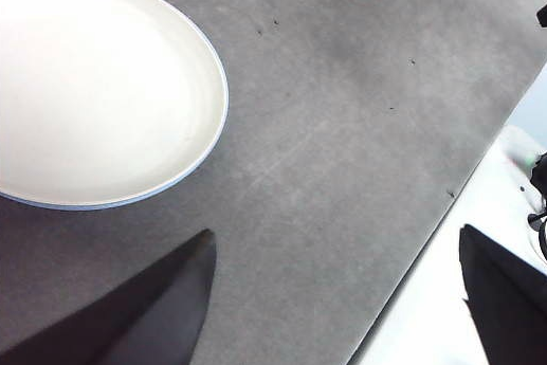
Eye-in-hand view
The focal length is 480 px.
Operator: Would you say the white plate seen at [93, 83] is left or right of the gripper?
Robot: left
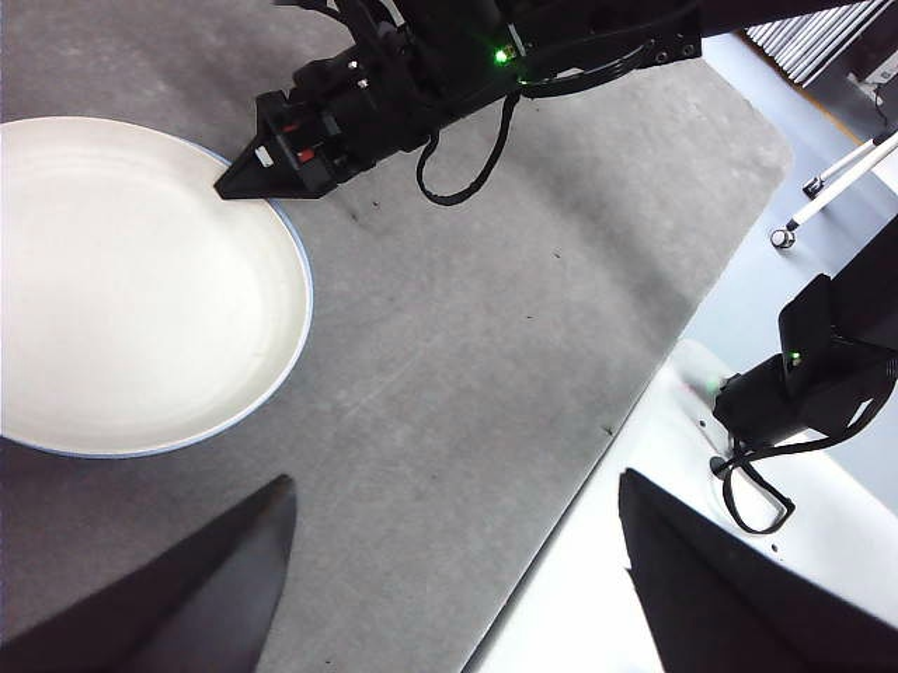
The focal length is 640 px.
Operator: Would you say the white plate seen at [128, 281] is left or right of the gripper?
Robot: left
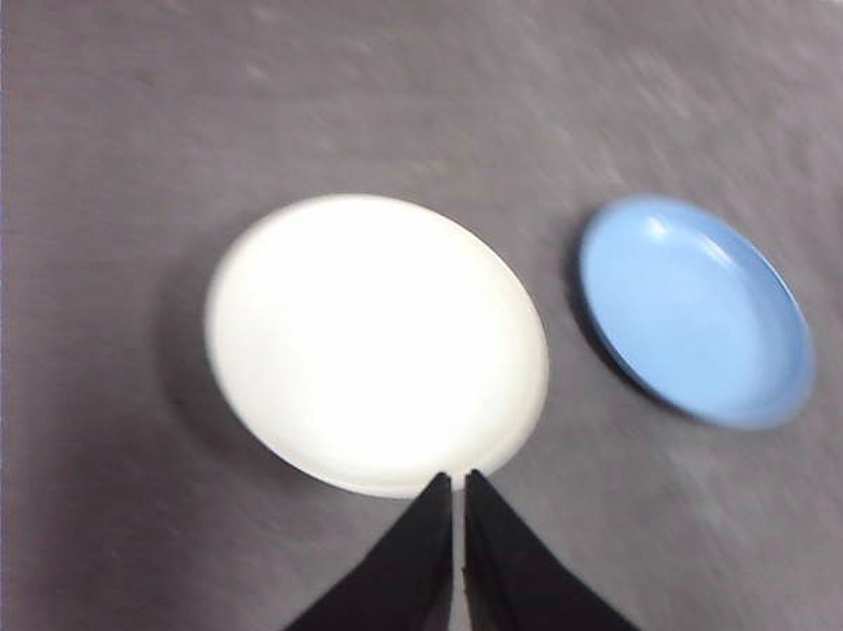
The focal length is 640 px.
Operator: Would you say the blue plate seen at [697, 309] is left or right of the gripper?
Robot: right
